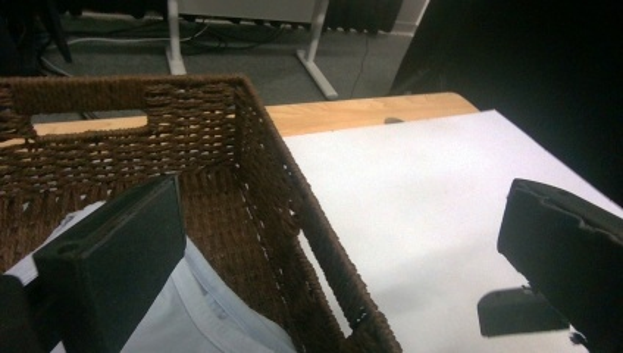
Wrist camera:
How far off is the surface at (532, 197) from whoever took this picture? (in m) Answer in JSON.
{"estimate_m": 0.075}
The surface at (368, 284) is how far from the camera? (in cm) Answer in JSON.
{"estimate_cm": 31.2}
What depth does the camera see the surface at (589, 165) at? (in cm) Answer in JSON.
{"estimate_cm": 79.9}
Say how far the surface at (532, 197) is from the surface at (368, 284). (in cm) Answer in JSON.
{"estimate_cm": 25.6}
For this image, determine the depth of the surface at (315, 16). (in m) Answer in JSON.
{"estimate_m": 1.727}
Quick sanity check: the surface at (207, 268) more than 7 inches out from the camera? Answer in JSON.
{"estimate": true}
